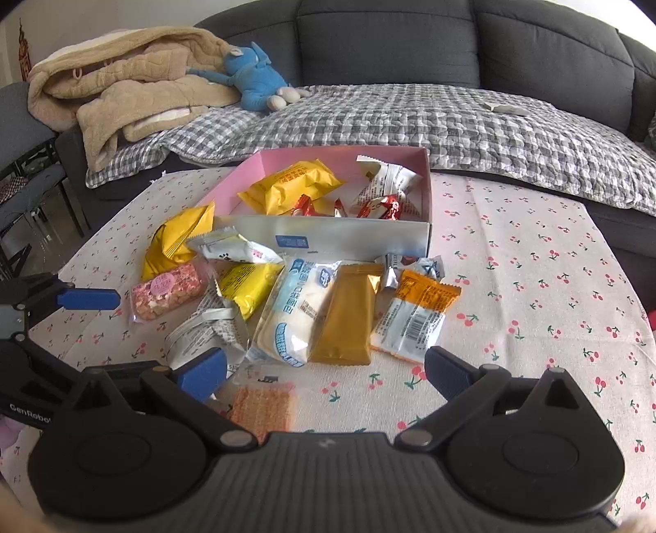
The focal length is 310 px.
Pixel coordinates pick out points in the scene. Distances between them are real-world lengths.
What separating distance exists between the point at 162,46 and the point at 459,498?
1.169m

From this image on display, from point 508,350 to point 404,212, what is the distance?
0.175 m

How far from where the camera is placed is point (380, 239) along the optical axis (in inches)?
10.14

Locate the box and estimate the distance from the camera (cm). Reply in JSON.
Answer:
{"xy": [349, 240], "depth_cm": 26.6}

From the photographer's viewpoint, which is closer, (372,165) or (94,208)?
(372,165)

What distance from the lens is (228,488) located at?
0.134 ft

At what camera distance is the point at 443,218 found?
0.320 m

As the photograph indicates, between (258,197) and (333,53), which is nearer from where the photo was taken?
(258,197)

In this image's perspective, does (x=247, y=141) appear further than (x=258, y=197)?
Yes

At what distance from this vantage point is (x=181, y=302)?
27.2 cm

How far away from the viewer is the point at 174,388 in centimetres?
7.3

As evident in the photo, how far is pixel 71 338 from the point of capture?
0.820ft

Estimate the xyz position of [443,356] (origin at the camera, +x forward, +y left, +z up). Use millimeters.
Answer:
(108, -45, -30)

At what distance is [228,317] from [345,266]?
0.117 m

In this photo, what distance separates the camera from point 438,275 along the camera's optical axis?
0.777 ft

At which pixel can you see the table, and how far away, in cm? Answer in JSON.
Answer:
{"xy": [533, 287], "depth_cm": 23.0}

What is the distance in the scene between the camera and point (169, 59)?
664 mm

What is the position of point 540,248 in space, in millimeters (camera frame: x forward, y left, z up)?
(266, -230, 32)

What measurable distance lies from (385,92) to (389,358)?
2.313 feet
